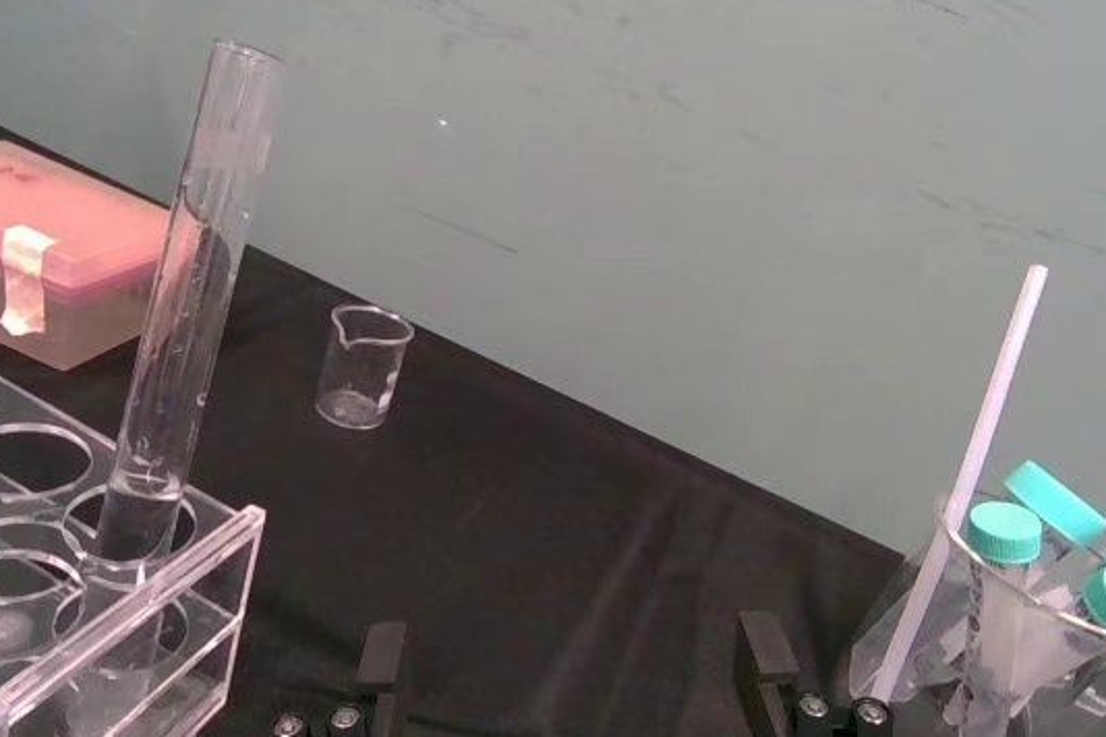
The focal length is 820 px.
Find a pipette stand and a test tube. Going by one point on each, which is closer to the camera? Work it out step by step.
Pipette stand: pixel (36, 673), depth ≈ 15.7 cm
Test tube: pixel (239, 100), depth ≈ 18.5 cm
Compare the depths: 15.7 < 18.5
Closer to the camera: pipette stand
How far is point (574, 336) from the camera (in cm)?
78.6
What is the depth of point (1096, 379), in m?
0.643
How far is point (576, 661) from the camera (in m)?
0.311
